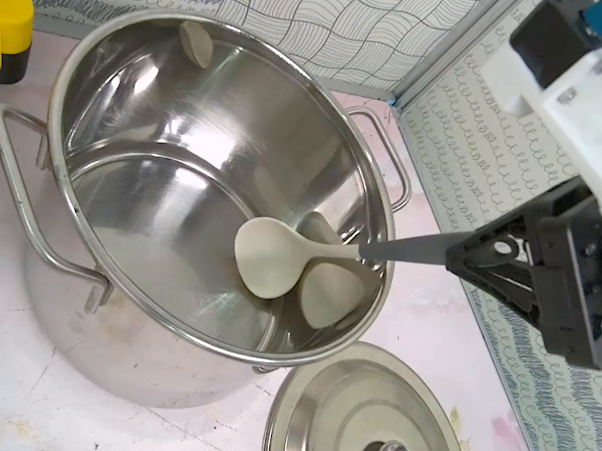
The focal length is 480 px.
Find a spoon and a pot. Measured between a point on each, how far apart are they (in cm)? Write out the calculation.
Spoon: pixel (273, 250), depth ≈ 50.1 cm
Pot: pixel (197, 137), depth ≈ 49.3 cm
Gap across the image ≈ 13.3 cm
Depth gap = 50.1 - 49.3 = 0.8 cm
Distance = √(gap across the image² + depth gap²) = √(13.3² + 0.8²) = 13.3 cm
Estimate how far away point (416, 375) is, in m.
0.58
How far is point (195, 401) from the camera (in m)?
0.41
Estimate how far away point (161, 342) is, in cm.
28.1
